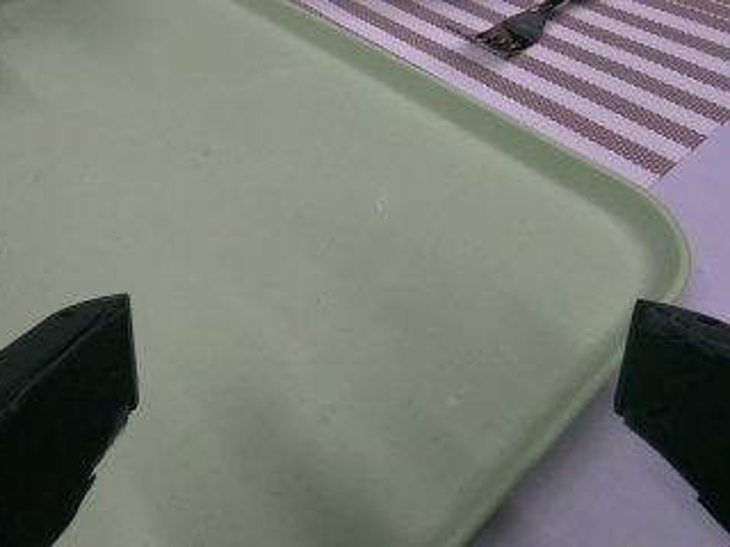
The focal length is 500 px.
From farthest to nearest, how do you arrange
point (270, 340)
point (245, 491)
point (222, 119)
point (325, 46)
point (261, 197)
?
point (325, 46)
point (222, 119)
point (261, 197)
point (270, 340)
point (245, 491)

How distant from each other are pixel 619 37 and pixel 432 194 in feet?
0.485

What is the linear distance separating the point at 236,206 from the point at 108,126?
8.5cm

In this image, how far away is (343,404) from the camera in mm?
140

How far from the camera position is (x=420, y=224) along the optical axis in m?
0.179

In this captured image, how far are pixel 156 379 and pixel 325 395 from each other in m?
0.052

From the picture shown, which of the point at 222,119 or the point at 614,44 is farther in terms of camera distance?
the point at 614,44

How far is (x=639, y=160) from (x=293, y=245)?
0.459ft

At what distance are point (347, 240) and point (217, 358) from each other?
0.060 metres

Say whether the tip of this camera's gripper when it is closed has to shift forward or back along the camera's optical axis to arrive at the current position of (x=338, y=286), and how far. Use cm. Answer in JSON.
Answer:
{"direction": "forward", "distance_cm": 5.1}

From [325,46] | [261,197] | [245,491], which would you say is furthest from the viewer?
[325,46]

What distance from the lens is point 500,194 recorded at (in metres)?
0.187

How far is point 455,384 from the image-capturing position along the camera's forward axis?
0.472ft

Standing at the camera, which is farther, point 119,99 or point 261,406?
point 119,99

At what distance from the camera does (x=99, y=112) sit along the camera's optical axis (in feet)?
0.731

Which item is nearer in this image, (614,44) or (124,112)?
(124,112)

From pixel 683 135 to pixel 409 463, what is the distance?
177 mm

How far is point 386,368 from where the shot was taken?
0.482 feet

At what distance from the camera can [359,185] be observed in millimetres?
191

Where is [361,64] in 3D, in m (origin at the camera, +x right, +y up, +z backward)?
(-0.002, 0.098, -0.232)

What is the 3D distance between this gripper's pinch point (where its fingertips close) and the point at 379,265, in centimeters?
5.7

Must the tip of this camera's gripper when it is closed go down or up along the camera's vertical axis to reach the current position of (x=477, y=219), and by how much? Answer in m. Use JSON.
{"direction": "up", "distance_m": 0.026}

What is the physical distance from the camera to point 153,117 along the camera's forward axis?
0.220 meters

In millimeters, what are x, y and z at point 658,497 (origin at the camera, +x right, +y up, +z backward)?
(73, -56, -129)

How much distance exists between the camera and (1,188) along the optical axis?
7.68 inches

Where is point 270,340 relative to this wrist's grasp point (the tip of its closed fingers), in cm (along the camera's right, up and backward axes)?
(-2.9, -1.4, -4.0)

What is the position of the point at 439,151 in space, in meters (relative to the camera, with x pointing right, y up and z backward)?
(0.029, 0.049, -0.202)
